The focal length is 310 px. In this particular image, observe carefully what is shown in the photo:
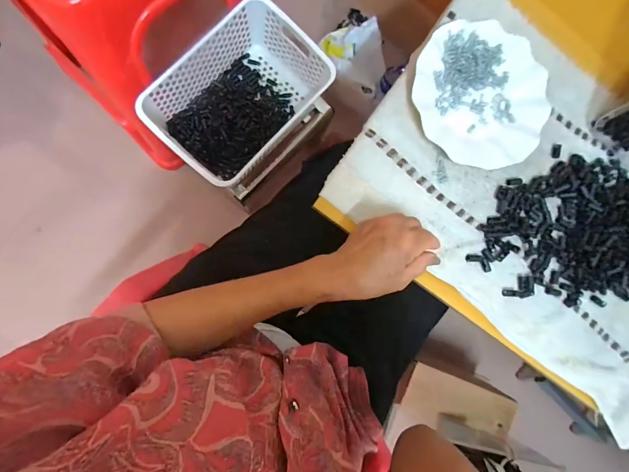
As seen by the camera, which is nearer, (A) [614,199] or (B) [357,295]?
(B) [357,295]

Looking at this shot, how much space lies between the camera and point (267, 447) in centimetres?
23.6

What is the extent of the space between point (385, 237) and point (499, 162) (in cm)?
21.4

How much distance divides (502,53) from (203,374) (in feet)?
1.656

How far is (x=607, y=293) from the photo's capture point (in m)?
0.430

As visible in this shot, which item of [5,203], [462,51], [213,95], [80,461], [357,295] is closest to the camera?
[80,461]

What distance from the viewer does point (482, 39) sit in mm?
406

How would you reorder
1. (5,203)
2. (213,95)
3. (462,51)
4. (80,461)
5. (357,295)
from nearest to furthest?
(80,461) → (357,295) → (462,51) → (213,95) → (5,203)

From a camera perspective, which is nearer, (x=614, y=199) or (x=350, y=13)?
(x=614, y=199)

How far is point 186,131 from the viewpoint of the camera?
2.046ft

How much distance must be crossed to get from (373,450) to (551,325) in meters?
0.297

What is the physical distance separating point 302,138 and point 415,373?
57.1 centimetres

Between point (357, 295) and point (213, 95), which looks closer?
point (357, 295)

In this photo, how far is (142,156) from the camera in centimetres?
83.9

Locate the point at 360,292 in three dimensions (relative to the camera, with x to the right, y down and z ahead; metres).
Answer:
(0.045, 0.054, 0.303)

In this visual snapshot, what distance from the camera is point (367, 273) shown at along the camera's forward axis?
0.303 meters

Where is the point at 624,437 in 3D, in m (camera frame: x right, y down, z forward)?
(0.434, 0.281, 0.439)

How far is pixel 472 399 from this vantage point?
70.8cm

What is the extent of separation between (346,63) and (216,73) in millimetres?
362

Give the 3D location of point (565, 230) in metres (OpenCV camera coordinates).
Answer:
(0.338, -0.008, 0.424)

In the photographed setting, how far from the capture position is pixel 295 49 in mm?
608

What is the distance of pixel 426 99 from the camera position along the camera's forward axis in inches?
15.53

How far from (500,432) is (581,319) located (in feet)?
1.390
